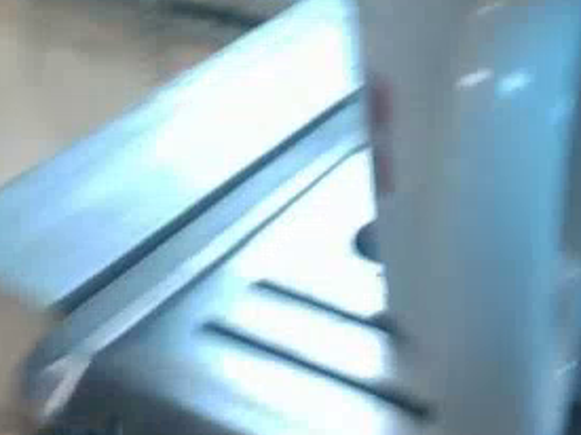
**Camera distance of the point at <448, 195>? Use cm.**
15.9 cm.

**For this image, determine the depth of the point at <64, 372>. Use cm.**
25.2 cm.

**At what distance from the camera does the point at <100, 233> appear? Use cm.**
30.0 cm.

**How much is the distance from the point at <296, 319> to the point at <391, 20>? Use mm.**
76 mm.

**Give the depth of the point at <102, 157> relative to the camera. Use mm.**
330 mm.

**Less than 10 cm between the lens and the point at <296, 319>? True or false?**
False.

